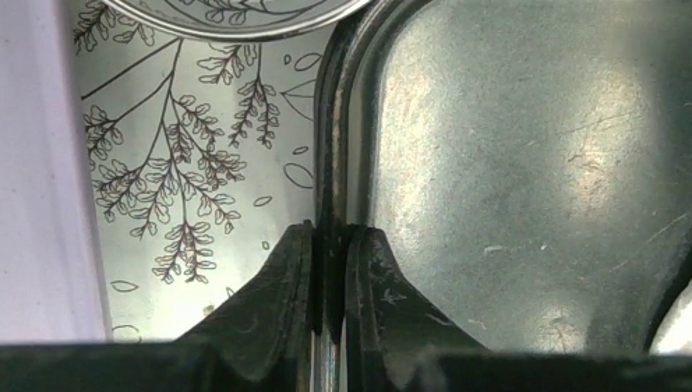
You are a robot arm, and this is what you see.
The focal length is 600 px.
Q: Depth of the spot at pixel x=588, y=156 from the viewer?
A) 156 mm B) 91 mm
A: A
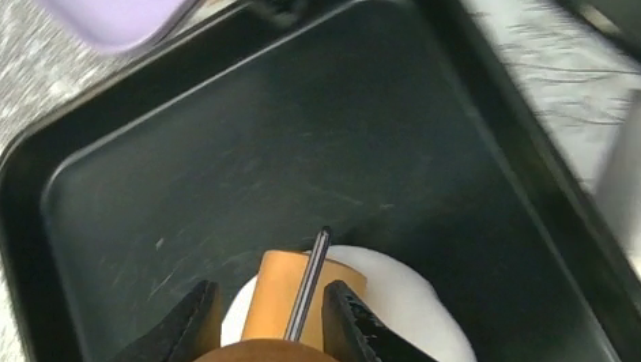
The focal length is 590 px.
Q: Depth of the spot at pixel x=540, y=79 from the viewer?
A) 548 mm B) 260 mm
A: B
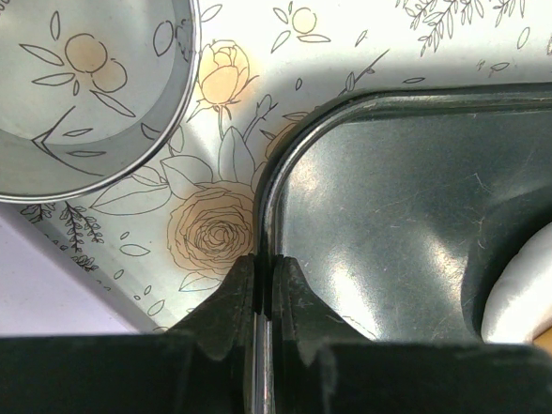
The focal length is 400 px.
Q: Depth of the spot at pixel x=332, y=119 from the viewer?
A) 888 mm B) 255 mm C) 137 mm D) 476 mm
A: C
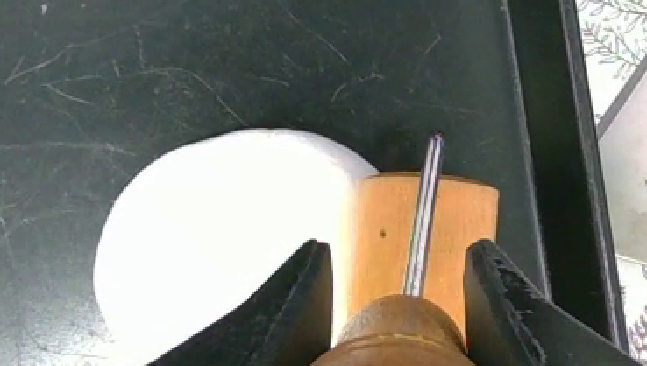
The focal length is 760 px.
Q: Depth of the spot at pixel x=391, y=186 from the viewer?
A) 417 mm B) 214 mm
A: B
